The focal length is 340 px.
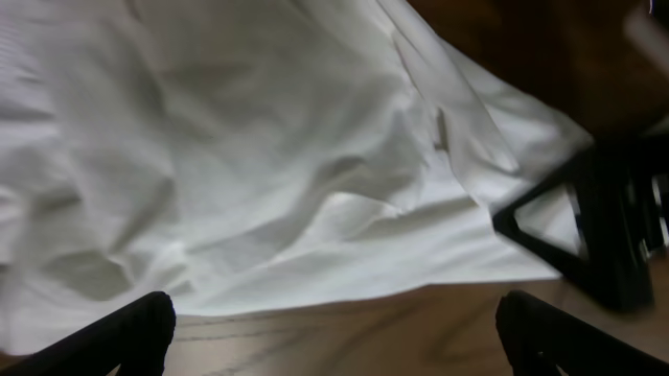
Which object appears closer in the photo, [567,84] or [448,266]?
[448,266]

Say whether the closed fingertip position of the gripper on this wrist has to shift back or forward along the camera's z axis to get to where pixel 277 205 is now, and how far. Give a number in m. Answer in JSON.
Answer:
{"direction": "forward", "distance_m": 0.117}

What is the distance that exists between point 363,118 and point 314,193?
0.200 feet

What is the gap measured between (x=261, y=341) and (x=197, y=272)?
0.212 ft

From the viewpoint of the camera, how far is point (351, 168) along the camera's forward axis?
0.227 metres

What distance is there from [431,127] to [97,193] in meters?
0.211

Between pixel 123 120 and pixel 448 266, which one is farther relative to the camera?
pixel 448 266

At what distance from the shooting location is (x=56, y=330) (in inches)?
7.06

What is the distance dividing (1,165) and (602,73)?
1.490 ft

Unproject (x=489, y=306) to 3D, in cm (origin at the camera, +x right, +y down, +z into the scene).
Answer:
(13.1, 10.1, 29.1)

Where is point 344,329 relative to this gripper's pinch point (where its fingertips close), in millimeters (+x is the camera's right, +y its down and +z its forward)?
(6, 67, 147)

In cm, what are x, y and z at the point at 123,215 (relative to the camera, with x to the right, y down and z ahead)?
(-11.7, 1.5, 18.5)

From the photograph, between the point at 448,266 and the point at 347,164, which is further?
the point at 448,266

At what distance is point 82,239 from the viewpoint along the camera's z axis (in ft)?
0.586

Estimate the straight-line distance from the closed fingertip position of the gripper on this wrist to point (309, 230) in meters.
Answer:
0.124

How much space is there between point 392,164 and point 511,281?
16.5 centimetres

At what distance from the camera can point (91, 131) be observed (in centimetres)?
17.7

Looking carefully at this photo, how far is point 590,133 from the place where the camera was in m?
0.319

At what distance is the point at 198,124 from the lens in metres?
0.196

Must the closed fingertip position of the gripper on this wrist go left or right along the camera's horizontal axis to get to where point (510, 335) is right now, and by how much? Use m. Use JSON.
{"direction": "right", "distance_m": 0.047}

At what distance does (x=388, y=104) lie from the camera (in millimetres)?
234

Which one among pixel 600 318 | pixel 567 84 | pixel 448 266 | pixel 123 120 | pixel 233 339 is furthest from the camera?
pixel 600 318

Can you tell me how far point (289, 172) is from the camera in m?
0.216

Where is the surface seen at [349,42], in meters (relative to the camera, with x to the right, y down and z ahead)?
(0.008, -0.097, 0.224)

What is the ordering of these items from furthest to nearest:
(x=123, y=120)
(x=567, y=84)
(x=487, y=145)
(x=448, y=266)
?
(x=567, y=84) > (x=448, y=266) > (x=487, y=145) > (x=123, y=120)

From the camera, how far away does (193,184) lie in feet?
0.647

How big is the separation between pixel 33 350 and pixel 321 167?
18.5 cm
